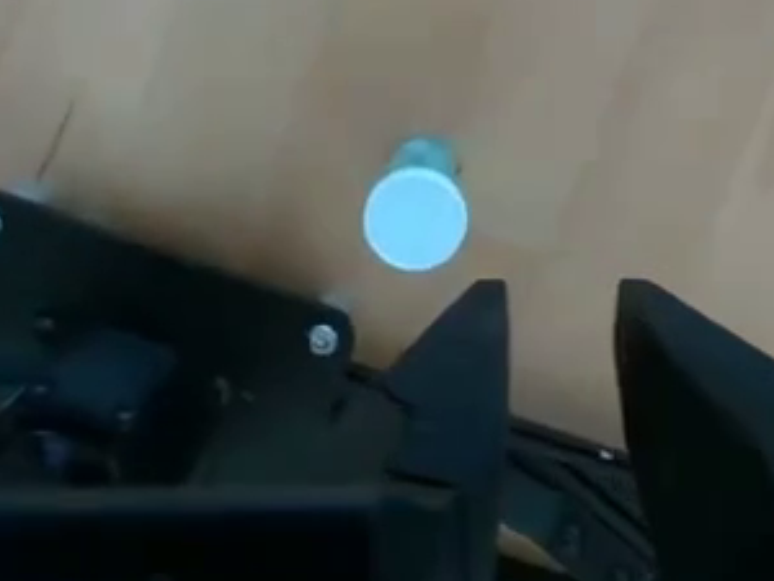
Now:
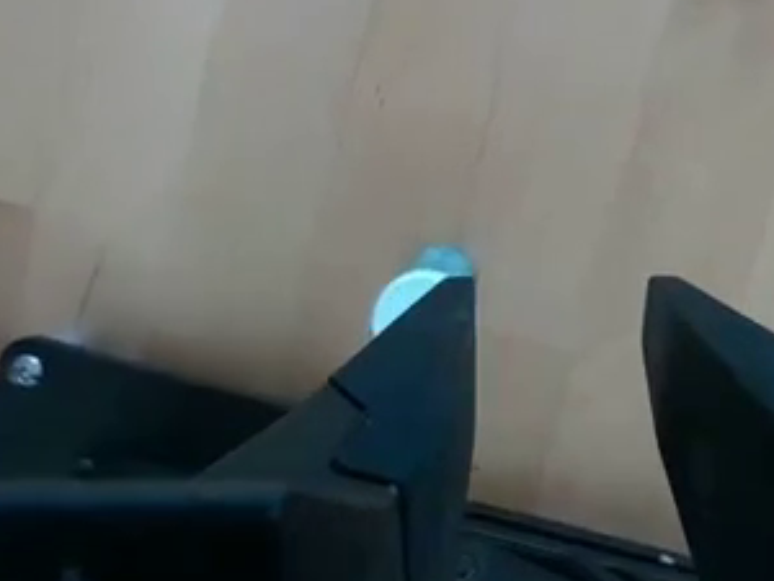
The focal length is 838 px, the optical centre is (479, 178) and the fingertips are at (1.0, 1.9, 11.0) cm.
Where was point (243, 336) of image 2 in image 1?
[215, 211]
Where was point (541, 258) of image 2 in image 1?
[523, 161]
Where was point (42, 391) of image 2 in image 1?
[1, 248]
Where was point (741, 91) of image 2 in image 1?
[743, 17]
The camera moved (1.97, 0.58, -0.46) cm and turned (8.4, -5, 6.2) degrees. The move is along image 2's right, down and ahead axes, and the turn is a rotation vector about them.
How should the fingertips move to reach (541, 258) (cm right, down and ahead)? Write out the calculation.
In image 1: (523, 161)
Lens distortion: small
Without the rotation = (523, 161) rotated by (-8.4, 5, -6.2) degrees = (602, 276)
Parallax in x = 602 - 541 = 61 px
Pixels from centre = 602 - 479 = 123 px
Depth = (focal length * move right - pixels from centre * move ahead) / parallax = (838 * 1.97 - 123 * (-0.46)) / 61 = (1650.86 - (-56.58)) / 61 = 1707.44 / 61 = 28.0 cm
Right of the camera = (x - centre x) * depth / focal length = (541 - 479) * 28.0 / 838 = 2.1 cm
Down from the camera = (y - centre y) * depth / focal length = (258 - 178) * 28.0 / 838 = 2.7 cm
Offset = (right, down, depth) - fingertips = (2.1, 2.7, 28.0) - (1.0, 1.9, 11.0) = (1.1, 0.8, 17.0) cm
Between the fingers? no
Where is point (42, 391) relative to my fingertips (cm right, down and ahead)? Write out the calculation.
In image 1: (1, 248)
Lens distortion: small
Without the rotation = (1, 248) rotated by (-8.4, 5, -6.2) degrees = (99, 415)
Parallax in x = 99 - 42 = 57 px
Pixels from centre = 99 - 479 = -380 px
Depth = (focal length * move right - pixels from centre * move ahead) / parallax = (838 * 1.97 - (-380) * (-0.46)) / 57 = (1650.86 - 174.8) / 57 = 1476.06 / 57 = 25.9 cm
Right of the camera ~ -13.6 cm
Down from the camera ~ 6.7 cm
Offset = (right, down, depth) - fingertips = (-13.6, 6.7, 25.9) - (1.0, 1.9, 11.0) = (-14.6, 4.8, 14.9) cm
Between the fingers? no
